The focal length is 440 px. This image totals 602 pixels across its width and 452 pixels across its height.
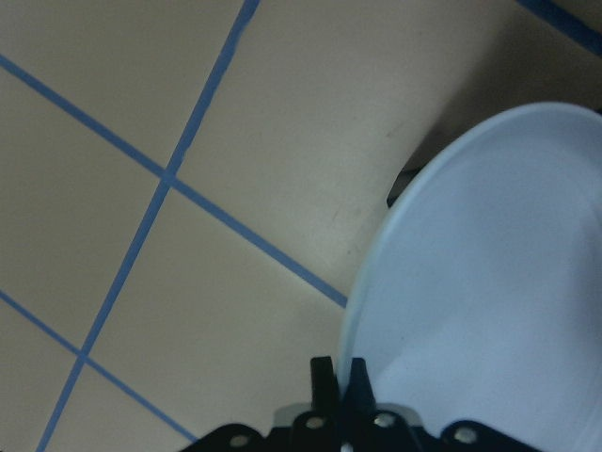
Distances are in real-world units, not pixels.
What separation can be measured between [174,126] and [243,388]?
9.46 inches

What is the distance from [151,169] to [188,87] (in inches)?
2.99

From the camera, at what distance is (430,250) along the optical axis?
187 millimetres

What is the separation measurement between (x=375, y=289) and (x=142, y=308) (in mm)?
294

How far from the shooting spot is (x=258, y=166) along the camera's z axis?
32.9 cm

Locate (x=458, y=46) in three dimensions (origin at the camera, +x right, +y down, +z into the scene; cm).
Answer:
(9.5, -11.1, 26.6)

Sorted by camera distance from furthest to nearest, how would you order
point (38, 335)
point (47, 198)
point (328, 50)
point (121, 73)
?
point (38, 335) > point (47, 198) > point (121, 73) > point (328, 50)

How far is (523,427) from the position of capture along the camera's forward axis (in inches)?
8.73

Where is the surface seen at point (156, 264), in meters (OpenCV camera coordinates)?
(-0.130, 0.032, 0.386)

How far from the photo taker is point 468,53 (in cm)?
26.6

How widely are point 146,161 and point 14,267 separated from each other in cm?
20.6

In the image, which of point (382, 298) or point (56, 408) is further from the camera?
point (56, 408)

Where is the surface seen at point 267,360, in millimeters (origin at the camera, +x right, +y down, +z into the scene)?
(-32, 117, 385)

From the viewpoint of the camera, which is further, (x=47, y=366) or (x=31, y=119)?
(x=47, y=366)

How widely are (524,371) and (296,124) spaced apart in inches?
8.18

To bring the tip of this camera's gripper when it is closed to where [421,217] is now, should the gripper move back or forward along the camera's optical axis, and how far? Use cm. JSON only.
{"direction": "forward", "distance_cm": 1.9}

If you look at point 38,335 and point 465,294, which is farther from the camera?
point 38,335

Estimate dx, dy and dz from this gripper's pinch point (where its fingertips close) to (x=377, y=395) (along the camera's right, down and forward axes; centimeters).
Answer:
(2.0, 1.6, 3.0)

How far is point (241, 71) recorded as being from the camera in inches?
12.21

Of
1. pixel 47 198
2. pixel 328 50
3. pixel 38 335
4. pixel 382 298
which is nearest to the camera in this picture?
pixel 382 298

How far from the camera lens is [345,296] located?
34.3 cm

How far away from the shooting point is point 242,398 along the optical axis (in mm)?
408

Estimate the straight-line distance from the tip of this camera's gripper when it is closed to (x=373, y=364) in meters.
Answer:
0.033

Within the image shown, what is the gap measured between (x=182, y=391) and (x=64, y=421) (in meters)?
0.178

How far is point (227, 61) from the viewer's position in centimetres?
31.1

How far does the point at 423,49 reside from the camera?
27.2 cm

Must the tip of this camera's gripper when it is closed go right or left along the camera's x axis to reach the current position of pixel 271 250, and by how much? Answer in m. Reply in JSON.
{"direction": "left", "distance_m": 0.038}
